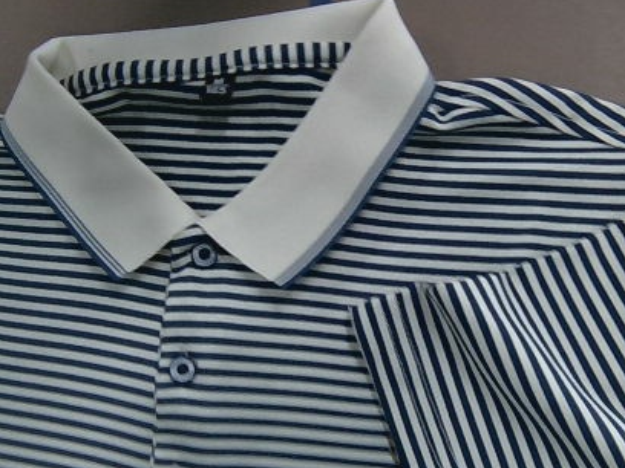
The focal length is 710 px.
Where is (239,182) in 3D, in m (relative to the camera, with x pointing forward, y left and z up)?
(0.310, 0.031, 0.022)

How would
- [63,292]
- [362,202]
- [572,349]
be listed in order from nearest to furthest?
[572,349] → [362,202] → [63,292]

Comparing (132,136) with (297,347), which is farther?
(132,136)

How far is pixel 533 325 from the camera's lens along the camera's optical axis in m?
0.270

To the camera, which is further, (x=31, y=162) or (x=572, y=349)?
(x=31, y=162)

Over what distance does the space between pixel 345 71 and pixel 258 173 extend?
0.057 metres

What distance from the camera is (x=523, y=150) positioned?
0.956 feet

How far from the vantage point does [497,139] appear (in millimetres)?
295

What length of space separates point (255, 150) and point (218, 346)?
0.087 m

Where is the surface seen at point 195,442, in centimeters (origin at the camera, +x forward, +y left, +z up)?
(28.2, 4.7, -8.4)

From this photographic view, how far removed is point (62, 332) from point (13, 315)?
0.025m

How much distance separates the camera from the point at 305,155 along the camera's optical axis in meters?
0.295

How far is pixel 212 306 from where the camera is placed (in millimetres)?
292

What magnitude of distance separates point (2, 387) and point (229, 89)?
15.9 centimetres

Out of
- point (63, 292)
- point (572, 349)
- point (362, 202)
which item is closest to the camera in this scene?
point (572, 349)

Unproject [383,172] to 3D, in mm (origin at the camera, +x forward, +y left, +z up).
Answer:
(287, -29, 25)

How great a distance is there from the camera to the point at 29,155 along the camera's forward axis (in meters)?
0.316

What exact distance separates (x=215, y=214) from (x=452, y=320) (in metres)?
0.108

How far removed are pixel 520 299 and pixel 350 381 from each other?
0.246 ft

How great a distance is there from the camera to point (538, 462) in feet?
0.853

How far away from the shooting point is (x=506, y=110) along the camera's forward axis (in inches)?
11.25

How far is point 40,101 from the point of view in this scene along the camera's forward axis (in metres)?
0.314

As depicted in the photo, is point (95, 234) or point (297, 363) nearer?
point (297, 363)
